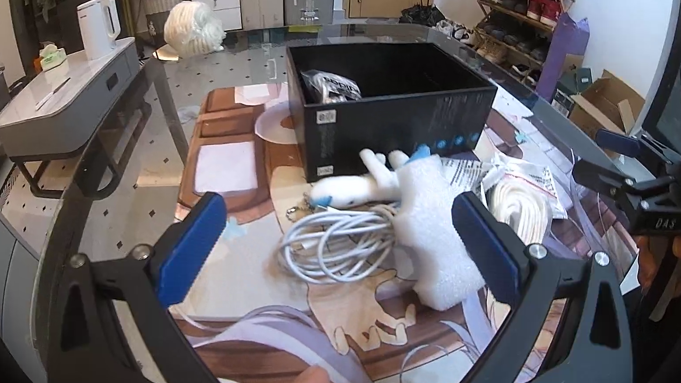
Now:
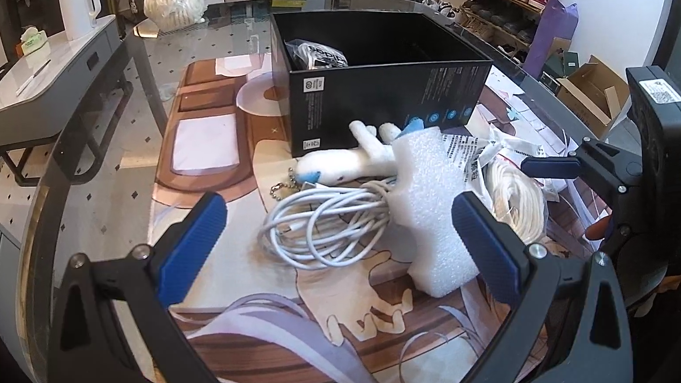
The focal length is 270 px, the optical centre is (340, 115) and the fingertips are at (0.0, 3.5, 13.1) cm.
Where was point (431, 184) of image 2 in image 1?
[432, 207]
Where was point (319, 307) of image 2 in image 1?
[328, 319]
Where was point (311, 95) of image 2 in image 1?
[324, 126]
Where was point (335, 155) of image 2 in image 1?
[346, 181]
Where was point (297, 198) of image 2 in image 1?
[310, 220]
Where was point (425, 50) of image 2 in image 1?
[435, 79]
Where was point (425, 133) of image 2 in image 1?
[428, 160]
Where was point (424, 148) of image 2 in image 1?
[425, 174]
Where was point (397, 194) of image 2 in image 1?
[402, 216]
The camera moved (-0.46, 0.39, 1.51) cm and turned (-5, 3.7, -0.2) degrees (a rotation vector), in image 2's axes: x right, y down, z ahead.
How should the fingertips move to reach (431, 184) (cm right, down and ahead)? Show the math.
Same point in image 1: (432, 207)
Lens distortion: too large to triangulate
Depth by eye ≈ 12.7 cm
Right of the camera ≈ 4.6 cm
Down from the camera ≈ 3.5 cm
Offset = (right, down, depth) − fingertips = (4.6, 3.5, 12.7) − (0.0, 3.5, 13.1) = (4.6, 0.0, -0.4) cm
Between the fingers? maybe
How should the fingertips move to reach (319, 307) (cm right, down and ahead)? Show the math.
Same point in image 1: (328, 319)
Lens distortion: too large to triangulate
Depth by eye ≈ 11.8 cm
Right of the camera ≈ -1.1 cm
Down from the camera ≈ 10.3 cm
Offset = (right, down, depth) − fingertips = (-1.1, 10.3, 11.8) − (0.0, 3.5, 13.1) = (-1.1, 6.8, -1.3) cm
Between the fingers? no
